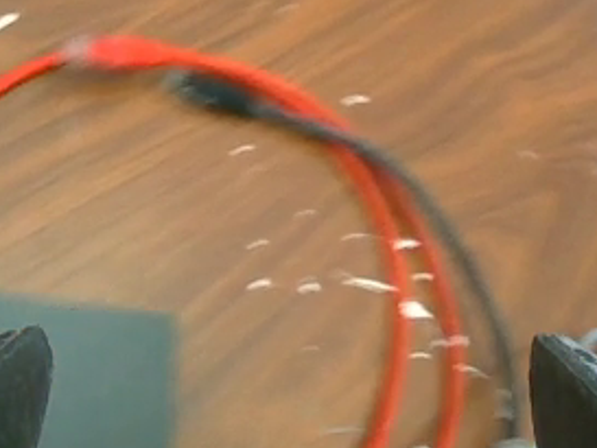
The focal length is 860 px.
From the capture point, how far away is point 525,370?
442 mm

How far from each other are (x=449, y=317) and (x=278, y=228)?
10.0 centimetres

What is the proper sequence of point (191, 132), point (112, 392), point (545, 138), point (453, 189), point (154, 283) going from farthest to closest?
1. point (545, 138)
2. point (453, 189)
3. point (191, 132)
4. point (154, 283)
5. point (112, 392)

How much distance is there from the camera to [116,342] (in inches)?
12.43

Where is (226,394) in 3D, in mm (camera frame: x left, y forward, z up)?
(30, 356, -70)

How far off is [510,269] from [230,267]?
0.556ft

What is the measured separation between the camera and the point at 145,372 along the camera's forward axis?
31.7cm

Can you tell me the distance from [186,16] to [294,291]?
14.8 cm

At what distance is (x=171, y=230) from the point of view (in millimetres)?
373

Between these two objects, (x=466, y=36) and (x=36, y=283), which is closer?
(x=36, y=283)

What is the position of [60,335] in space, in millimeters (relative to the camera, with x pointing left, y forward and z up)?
(84, 306, -39)

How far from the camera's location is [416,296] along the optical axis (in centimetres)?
42.5

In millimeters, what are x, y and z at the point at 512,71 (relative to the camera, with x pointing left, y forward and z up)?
(-137, 536, 97)

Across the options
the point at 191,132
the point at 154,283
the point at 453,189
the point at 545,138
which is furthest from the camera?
the point at 545,138

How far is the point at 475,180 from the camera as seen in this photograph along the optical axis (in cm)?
48.0

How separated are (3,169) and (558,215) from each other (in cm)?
31.6

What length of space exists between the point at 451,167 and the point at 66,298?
23.0 centimetres

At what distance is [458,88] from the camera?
50.3 centimetres

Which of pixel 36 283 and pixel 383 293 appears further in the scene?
pixel 383 293

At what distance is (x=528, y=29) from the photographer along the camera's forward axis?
0.56 m

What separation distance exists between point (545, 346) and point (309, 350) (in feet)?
0.82

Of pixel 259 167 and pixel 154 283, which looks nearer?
pixel 154 283

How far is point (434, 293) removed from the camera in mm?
431
